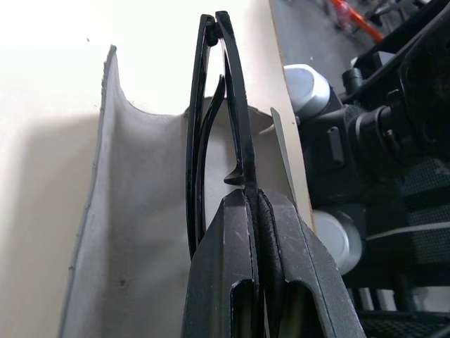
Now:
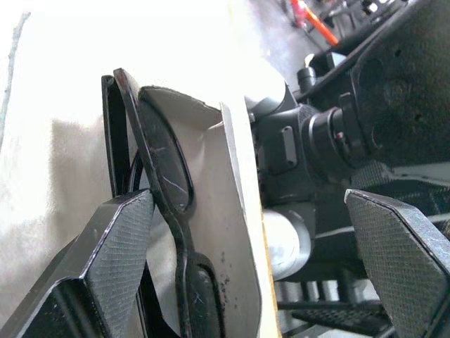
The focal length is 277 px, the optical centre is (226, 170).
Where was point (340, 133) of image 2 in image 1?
[389, 130]
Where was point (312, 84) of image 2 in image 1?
[358, 84]
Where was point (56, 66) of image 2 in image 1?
[134, 80]
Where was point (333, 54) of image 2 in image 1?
[380, 53]
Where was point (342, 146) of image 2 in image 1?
[392, 143]
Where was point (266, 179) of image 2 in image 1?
[313, 180]
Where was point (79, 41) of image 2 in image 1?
[150, 59]
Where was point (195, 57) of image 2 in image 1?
[245, 65]
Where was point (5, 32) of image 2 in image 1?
[98, 57]
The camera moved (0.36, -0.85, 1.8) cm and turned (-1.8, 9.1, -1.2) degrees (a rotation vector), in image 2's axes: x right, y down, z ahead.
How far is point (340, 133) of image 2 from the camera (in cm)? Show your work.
Same point in image 1: (389, 130)
Lens distortion: small
With the camera's turn undone = (389, 130) rotated by (1.8, -9.1, 1.2) degrees = (336, 127)
Disparity in y = 127 - 133 = -6 px, too small to triangulate
Depth by eye ≈ 29.9 cm
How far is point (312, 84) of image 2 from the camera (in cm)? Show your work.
Same point in image 1: (358, 84)
Lens distortion: small
With the camera's turn undone = (358, 84) rotated by (1.8, -9.1, 1.2) degrees = (310, 82)
Disparity in x = 310 - 312 = -2 px, too small to triangulate
Depth by eye ≈ 57.9 cm
